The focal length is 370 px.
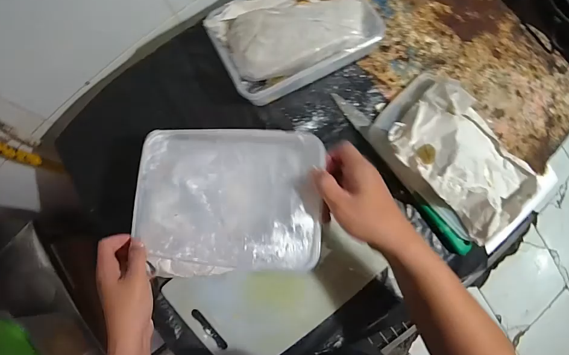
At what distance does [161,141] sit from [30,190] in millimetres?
763

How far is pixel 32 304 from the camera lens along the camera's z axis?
0.799 metres

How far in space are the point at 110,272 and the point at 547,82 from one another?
789mm

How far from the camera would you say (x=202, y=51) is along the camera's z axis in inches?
22.48

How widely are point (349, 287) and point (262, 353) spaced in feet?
0.543

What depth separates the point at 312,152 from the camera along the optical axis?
444 millimetres

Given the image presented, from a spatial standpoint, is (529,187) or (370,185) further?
(529,187)

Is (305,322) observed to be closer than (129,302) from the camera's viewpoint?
No

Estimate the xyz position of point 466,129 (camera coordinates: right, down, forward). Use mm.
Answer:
(279, -72, 516)

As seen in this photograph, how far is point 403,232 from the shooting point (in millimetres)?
382

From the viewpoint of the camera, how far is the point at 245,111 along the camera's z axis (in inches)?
22.82

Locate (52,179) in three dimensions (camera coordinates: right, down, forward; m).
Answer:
(-0.745, 0.009, 1.026)

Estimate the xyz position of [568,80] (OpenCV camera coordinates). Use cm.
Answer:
(57.2, -18.7, 56.2)

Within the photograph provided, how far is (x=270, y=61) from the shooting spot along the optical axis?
1.719 ft

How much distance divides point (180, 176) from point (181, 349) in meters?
0.286

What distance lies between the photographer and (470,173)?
1.601 feet

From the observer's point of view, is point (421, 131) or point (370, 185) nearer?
point (370, 185)

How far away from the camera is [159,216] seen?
0.463 m

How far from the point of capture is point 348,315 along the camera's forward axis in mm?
523

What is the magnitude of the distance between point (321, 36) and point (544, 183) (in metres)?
0.486

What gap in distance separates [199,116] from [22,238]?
2.368 feet
